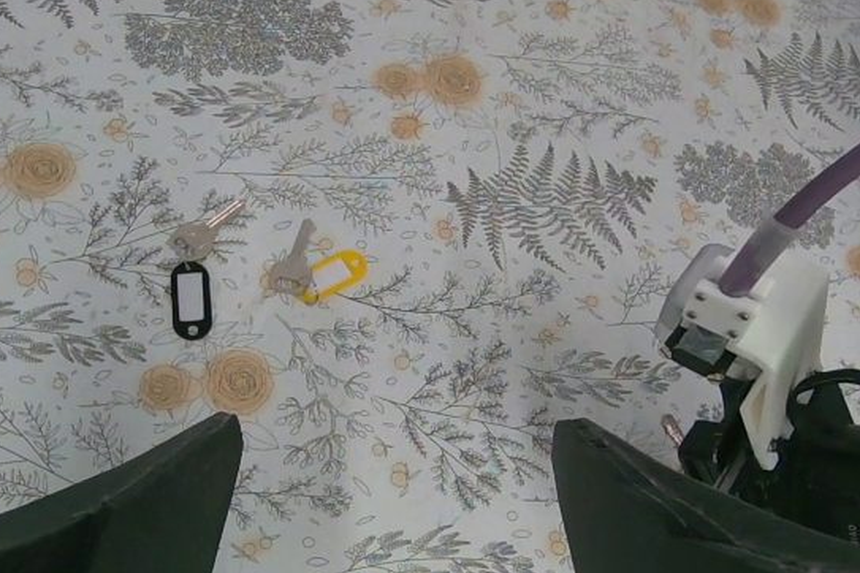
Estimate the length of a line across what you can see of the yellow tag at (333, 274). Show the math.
Real span ≈ 3.7 cm
Edge pixels: (312, 285), (365, 259)
Apparent span = √((365 - 312)² + (285 - 259)²) = 59 px
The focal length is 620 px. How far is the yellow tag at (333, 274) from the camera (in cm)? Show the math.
Distance = focal length × real span / apparent span = 620 × 3.7 / 59 = 38.9 cm
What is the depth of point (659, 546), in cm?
9.1
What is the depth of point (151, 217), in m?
0.372
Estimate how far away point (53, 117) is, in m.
0.381
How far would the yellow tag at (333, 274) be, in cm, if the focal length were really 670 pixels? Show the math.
Distance = focal length × real span / apparent span = 670 × 3.7 / 59 = 42.0 cm
